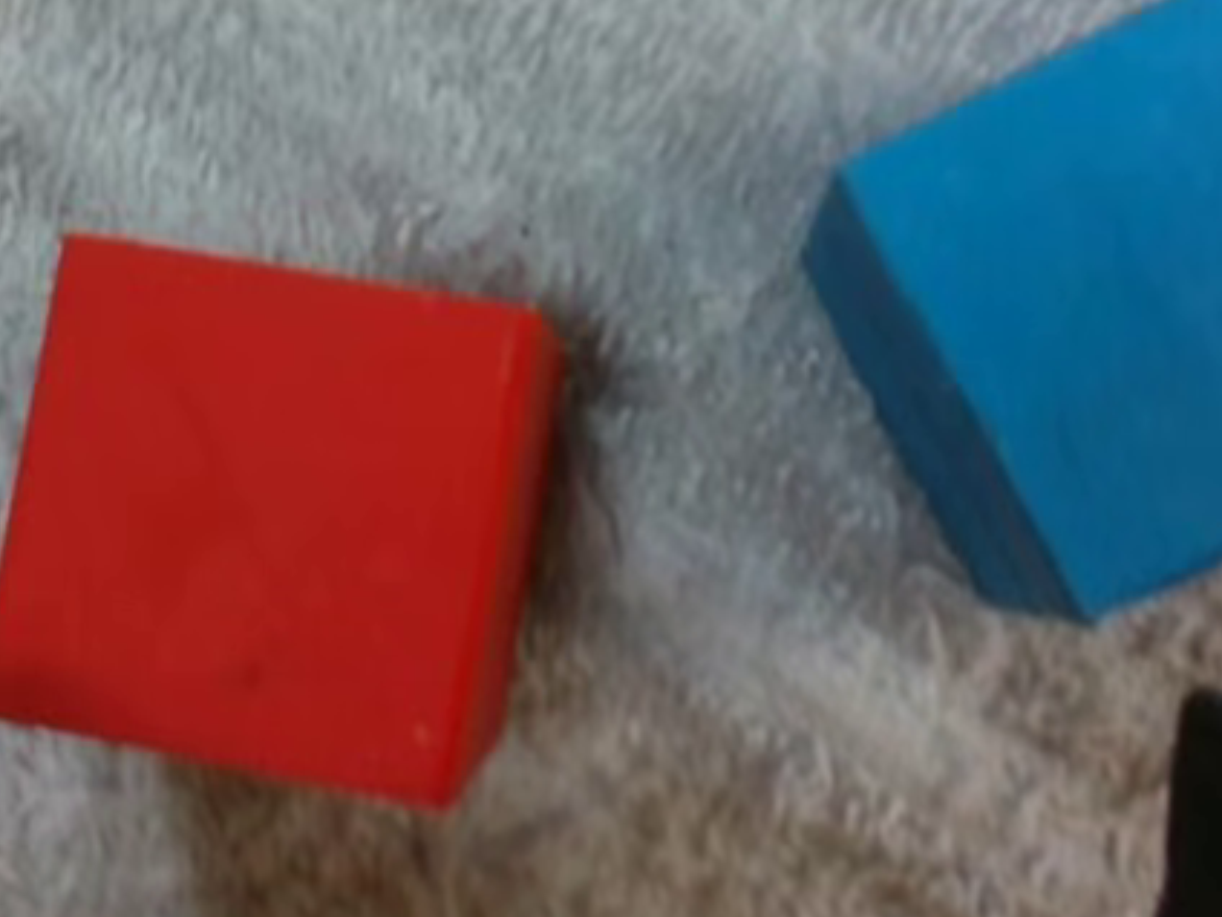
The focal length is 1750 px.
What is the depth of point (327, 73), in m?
0.185
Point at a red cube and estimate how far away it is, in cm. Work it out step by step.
Pixel: (272, 526)
Endpoints: (227, 761), (320, 274)
Size in the image = √((320 − 227)² + (761 − 274)²) = 496 px
Physical size ≈ 4.0 cm
Distance = focal length × physical size / size in the image = 1750 × 4.0 / 496 = 14.1 cm
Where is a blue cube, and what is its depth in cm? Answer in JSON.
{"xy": [1073, 272], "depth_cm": 12.8}
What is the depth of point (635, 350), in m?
0.178
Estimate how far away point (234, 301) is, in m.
0.146
